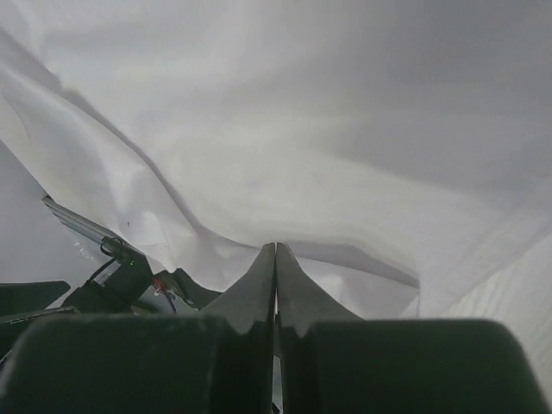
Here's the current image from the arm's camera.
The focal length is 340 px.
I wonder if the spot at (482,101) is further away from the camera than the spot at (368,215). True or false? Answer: false
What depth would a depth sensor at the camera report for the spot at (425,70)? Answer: 129 millimetres
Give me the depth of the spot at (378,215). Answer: 198 millimetres
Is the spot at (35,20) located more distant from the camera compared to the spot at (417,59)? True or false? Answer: true
